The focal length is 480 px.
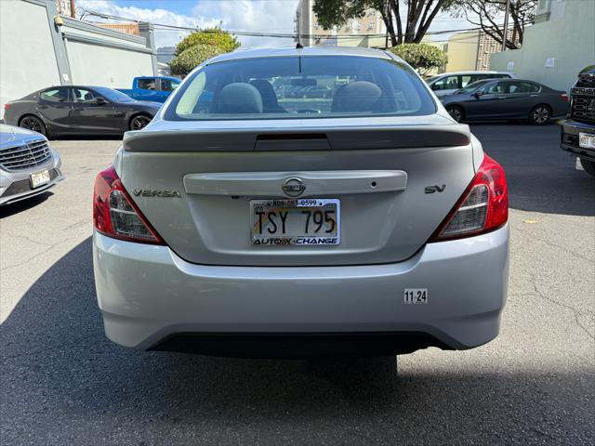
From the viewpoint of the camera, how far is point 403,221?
6.25 ft

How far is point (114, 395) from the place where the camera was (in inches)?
95.7

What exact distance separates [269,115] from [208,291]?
944mm

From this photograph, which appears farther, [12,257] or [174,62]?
[174,62]

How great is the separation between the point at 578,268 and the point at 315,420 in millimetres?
2795

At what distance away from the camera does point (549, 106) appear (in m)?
14.9

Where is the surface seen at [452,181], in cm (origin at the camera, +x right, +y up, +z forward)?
(61, 16, 191)

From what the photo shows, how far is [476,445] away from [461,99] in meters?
14.3

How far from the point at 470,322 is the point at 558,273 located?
7.38 feet

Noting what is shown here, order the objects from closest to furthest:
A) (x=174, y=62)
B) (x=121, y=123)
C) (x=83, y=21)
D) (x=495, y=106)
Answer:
(x=121, y=123)
(x=495, y=106)
(x=83, y=21)
(x=174, y=62)

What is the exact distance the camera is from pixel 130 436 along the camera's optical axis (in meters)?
2.16

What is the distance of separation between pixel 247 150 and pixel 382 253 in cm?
67

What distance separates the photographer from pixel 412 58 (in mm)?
23953

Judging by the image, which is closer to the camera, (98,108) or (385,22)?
(98,108)

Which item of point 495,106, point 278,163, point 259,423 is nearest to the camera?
point 278,163

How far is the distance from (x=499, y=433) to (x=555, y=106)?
15.3 metres

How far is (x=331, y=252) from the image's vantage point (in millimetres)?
1933

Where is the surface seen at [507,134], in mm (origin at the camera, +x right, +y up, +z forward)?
(5586, 2366, 12828)

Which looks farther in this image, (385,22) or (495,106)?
(385,22)

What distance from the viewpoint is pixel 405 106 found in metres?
2.44

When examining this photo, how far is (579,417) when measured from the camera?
7.29ft

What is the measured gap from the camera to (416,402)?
2365 mm

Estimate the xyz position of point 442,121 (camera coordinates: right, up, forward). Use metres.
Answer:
(0.64, 0.45, 2.13)
